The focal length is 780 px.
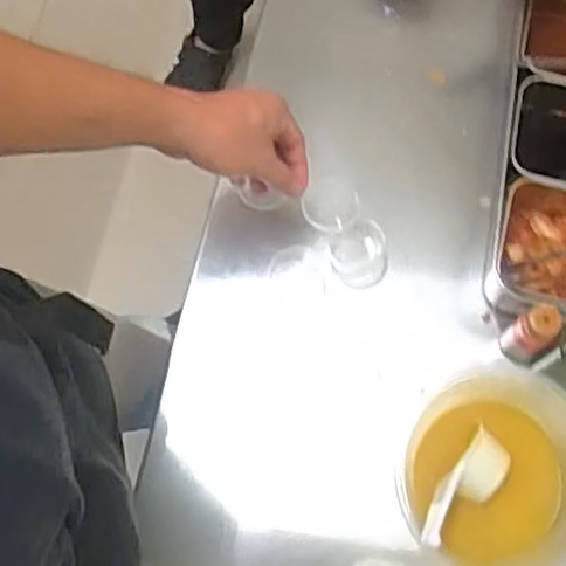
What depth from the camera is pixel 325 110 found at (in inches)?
48.06

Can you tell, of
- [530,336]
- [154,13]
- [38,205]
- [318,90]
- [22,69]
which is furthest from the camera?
[154,13]

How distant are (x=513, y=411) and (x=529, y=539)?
95mm

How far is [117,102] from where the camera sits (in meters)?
0.489

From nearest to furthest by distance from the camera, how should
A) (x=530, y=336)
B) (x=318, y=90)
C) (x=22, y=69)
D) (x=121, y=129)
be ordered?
(x=22, y=69), (x=121, y=129), (x=530, y=336), (x=318, y=90)

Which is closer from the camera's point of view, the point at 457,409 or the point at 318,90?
the point at 457,409

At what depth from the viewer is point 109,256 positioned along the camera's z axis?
4.567 ft

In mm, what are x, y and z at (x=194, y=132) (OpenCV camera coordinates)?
(-61, -105, 543)

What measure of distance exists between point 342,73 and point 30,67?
31.13 inches

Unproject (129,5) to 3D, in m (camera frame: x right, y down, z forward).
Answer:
(-0.364, -0.660, 1.845)

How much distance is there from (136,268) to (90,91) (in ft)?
3.077

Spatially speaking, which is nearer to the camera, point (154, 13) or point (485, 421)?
point (485, 421)

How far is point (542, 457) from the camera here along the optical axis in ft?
1.945

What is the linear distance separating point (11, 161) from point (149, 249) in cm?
26.6

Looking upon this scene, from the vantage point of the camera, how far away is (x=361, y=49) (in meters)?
1.142

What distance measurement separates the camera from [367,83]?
114.5 cm

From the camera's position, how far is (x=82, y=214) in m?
1.372

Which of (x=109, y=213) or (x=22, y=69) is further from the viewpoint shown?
(x=109, y=213)

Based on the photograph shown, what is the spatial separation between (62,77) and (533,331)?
1.228ft

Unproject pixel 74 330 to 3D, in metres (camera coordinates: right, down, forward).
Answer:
(-0.133, 0.030, 0.513)

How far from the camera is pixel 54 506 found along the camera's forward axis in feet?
1.136

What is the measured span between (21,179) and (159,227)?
23.9cm

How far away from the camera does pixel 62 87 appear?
46.8cm
